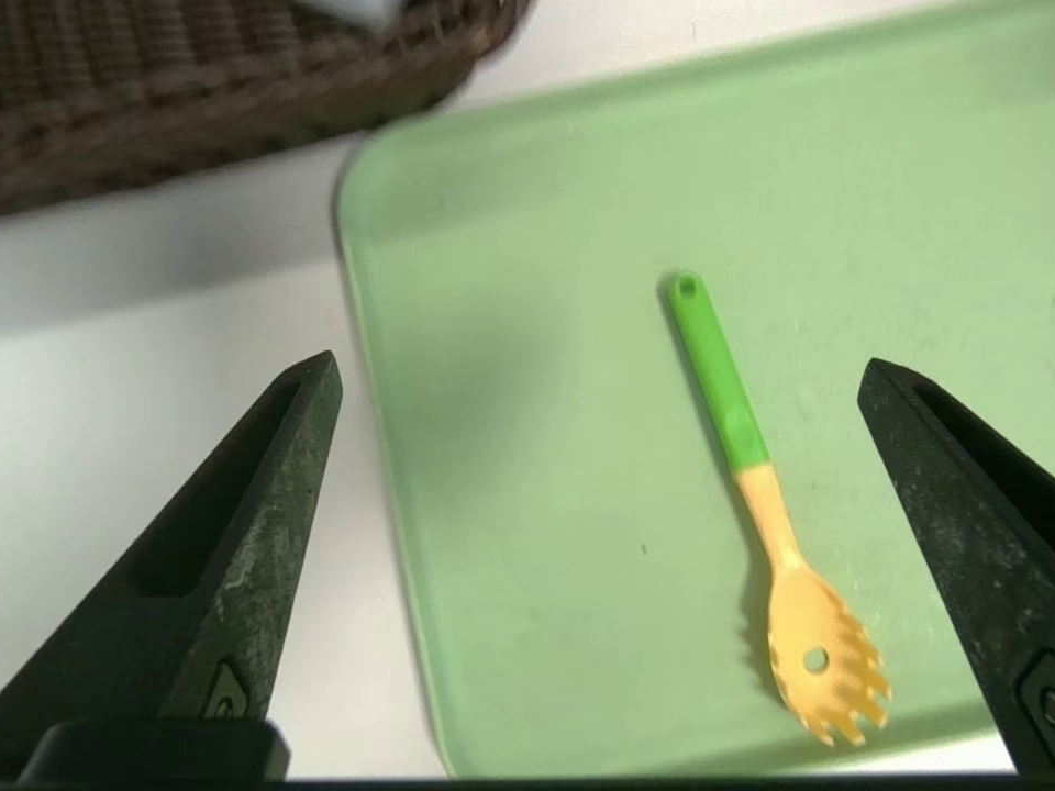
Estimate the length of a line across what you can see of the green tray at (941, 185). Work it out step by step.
Actual span ≈ 27.2 cm
Edge pixels: (782, 44), (912, 747)
Span in the image = sqrt((912 - 782)^2 + (747 - 44)^2) = 715 px
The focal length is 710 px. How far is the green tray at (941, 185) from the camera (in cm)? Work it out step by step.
Distance from the camera = focal length * actual span / span in the image = 710 * 27.2 / 715 = 27.0 cm
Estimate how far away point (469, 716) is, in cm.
26.5
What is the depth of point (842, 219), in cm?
27.9
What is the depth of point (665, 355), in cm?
27.6
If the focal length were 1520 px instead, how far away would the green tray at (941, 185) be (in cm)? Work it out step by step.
Distance from the camera = focal length * actual span / span in the image = 1520 * 27.2 / 715 = 57.8 cm
